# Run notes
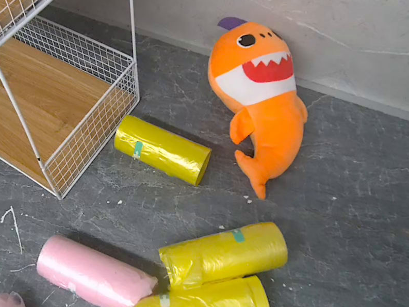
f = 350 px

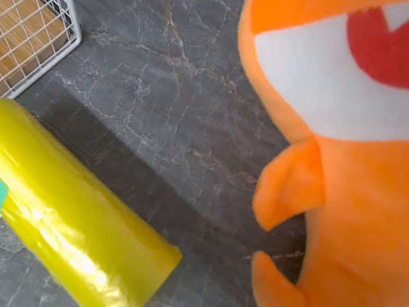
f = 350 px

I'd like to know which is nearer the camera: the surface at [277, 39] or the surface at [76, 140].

the surface at [277, 39]

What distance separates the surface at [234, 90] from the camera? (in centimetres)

24.6 cm

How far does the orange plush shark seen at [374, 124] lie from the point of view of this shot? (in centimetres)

16.7 cm

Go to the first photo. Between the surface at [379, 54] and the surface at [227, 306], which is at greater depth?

the surface at [379, 54]

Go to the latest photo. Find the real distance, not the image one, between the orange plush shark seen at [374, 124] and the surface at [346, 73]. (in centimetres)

2.4 cm

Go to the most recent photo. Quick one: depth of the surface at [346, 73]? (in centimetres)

16.4 cm

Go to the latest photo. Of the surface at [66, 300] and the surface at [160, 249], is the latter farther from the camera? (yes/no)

no

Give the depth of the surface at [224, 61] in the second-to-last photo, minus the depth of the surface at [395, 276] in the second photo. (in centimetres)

32.0 cm

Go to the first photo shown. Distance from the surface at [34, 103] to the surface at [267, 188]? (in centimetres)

37.3 cm

